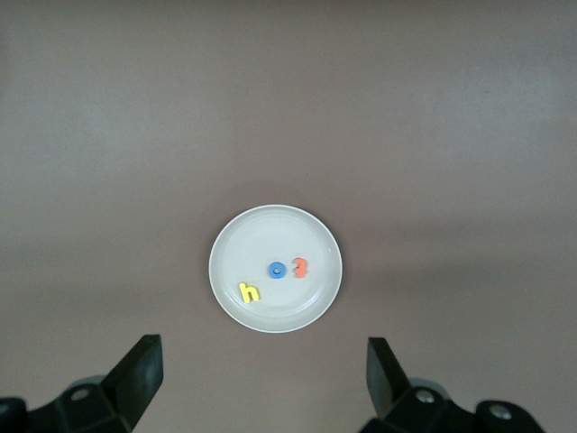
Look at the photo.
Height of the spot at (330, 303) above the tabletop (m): 0.022
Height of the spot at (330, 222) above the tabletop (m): 0.000
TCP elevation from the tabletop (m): 0.374
